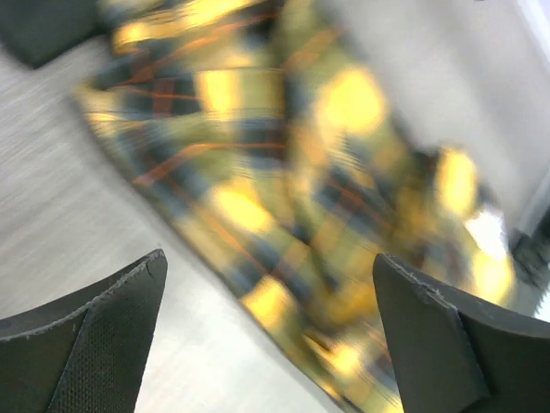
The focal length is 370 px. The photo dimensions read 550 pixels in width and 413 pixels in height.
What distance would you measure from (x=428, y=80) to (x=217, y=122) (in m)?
0.303

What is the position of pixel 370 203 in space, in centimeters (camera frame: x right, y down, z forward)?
(9.6, -0.3, 36.3)

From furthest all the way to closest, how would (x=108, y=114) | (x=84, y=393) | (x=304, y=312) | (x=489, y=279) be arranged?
(x=489, y=279), (x=304, y=312), (x=108, y=114), (x=84, y=393)

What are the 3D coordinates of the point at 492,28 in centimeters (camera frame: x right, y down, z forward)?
(32.3, -26.5, 53.6)

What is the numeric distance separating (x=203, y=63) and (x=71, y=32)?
99 mm

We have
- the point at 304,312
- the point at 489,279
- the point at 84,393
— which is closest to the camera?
the point at 84,393

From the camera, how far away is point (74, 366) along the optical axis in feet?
0.260

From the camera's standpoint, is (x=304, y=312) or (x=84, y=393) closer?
(x=84, y=393)

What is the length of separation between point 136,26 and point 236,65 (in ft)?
0.279

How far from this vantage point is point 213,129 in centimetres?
31.3

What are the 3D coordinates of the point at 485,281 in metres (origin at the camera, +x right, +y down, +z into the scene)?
(0.241, 0.086, 0.408)

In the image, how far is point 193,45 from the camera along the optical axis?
1.003 feet

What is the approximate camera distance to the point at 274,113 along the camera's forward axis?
33.5cm

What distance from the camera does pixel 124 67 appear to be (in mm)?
283

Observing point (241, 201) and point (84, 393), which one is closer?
point (84, 393)

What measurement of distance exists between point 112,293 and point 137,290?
19 millimetres

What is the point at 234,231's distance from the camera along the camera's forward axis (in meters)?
0.314

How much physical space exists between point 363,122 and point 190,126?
0.594ft

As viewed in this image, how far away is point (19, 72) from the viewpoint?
273 mm

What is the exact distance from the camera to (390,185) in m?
0.386

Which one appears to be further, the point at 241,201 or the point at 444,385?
the point at 241,201

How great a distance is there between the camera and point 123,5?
288mm

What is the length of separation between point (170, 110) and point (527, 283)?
523mm
